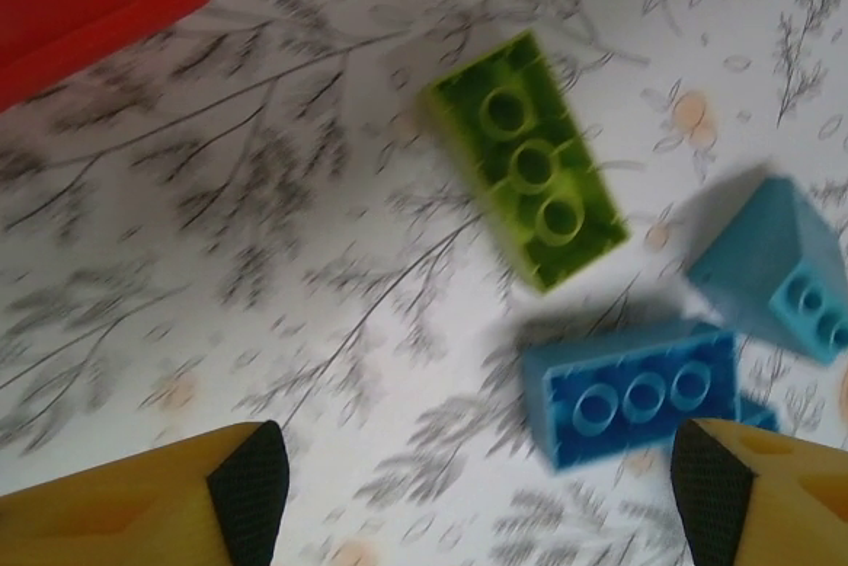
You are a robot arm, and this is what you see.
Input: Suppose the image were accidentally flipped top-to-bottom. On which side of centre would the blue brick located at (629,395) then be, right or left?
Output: Right.
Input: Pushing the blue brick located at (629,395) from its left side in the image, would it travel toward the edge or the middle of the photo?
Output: The edge.
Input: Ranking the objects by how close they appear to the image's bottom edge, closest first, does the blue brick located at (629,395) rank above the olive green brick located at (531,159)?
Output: Yes.
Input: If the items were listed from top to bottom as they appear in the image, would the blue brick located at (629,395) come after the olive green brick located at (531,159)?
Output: Yes.
